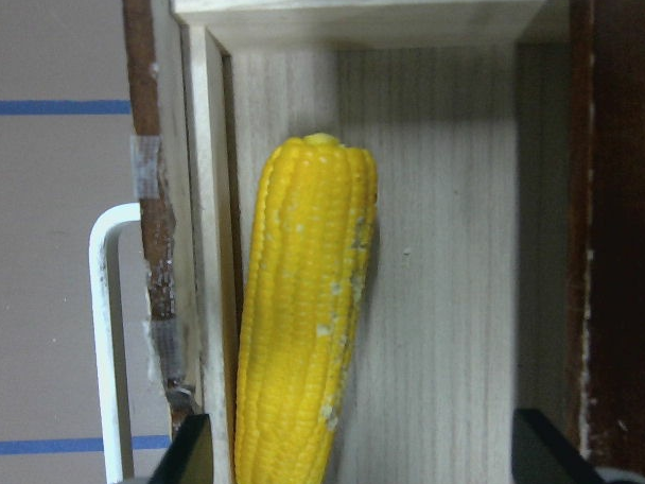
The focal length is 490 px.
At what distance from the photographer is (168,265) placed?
6.71 inches

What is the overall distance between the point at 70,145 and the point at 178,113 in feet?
0.792

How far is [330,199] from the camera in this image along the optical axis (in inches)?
7.39

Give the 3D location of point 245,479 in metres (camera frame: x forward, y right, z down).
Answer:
(0.199, -0.031, 0.096)

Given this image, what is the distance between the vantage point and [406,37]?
0.714ft

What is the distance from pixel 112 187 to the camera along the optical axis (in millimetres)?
378

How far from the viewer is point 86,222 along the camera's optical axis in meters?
0.378

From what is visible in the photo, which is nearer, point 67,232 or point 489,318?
point 489,318

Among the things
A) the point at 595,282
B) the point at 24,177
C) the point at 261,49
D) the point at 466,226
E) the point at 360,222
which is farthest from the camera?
the point at 24,177

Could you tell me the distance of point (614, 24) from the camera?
0.158 meters

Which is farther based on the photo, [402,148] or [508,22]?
[402,148]

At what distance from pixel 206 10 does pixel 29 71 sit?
26.5 centimetres

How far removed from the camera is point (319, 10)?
18.4cm

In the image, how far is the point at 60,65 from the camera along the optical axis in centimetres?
36.9

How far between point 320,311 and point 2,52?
34.1 centimetres

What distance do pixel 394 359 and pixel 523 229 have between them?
92 millimetres

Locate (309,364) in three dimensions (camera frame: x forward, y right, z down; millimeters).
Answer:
(192, -5, 48)

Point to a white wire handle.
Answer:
(103,340)
